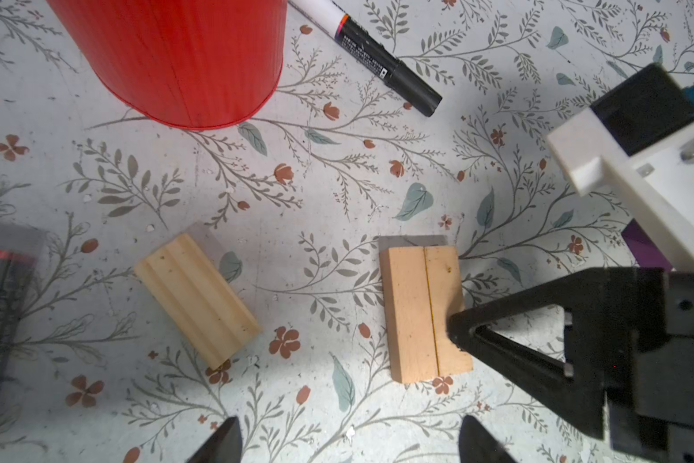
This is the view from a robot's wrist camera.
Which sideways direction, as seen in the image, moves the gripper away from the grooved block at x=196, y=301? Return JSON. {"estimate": "right"}
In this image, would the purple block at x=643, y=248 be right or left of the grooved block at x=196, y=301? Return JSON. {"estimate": "right"}
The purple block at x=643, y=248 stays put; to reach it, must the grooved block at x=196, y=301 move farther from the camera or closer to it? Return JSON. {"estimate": "farther"}
